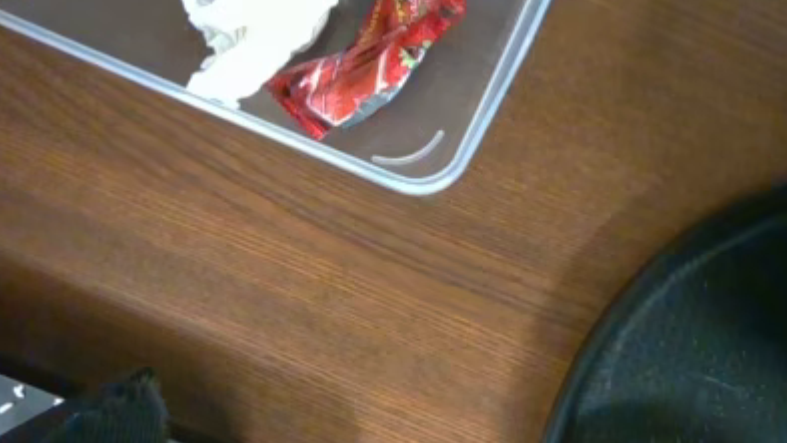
fingertip distance (the red wrapper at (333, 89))	22.6cm
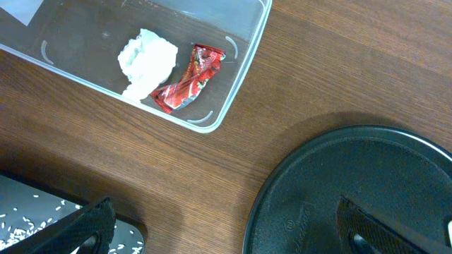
fingertip distance (the red wrapper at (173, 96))	22.6cm
